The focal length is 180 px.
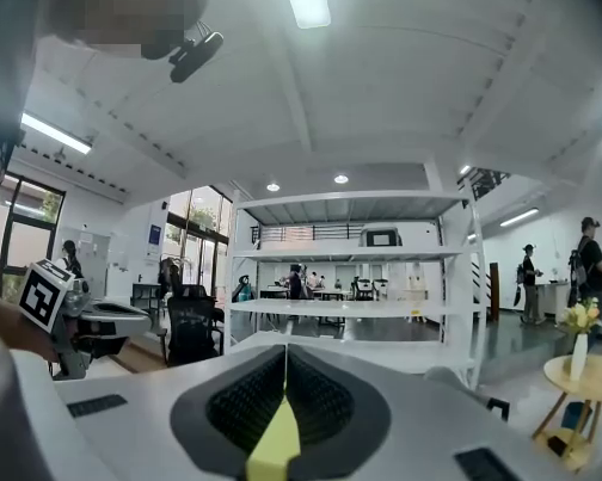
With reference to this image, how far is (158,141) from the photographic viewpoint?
1.836 m

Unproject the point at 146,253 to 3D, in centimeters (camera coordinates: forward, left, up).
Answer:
(348.4, 372.5, -24.8)

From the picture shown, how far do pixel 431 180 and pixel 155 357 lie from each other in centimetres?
409.2

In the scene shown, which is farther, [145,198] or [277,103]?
[145,198]

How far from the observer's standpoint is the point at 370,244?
1414 millimetres

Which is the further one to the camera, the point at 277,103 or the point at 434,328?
the point at 434,328

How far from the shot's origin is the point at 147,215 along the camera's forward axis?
358.0 cm

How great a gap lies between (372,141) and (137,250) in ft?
16.352

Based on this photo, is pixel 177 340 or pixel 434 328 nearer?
pixel 177 340

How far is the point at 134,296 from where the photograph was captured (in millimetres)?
2823

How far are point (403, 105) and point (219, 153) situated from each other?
2318 mm

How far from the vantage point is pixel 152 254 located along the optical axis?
364.9 centimetres

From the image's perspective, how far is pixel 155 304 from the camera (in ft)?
11.114

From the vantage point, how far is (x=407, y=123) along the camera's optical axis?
176.5 centimetres

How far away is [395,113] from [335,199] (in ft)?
4.328

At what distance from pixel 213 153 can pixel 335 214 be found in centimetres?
191.1

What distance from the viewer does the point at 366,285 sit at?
20.662ft

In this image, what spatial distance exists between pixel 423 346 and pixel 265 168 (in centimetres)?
267.8

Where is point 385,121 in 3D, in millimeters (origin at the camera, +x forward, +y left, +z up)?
(1781, -953, 1345)

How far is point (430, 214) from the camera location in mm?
1624

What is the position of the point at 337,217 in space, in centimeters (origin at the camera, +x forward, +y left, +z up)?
(184.4, -37.3, 23.3)
